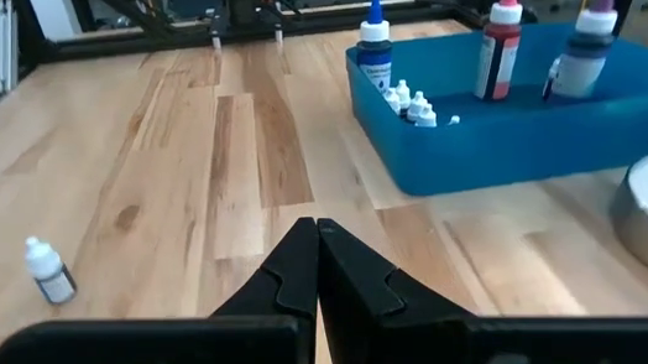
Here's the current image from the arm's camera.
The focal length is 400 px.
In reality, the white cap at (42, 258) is 2.5 cm wide.
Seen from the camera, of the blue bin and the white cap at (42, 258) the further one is the blue bin.
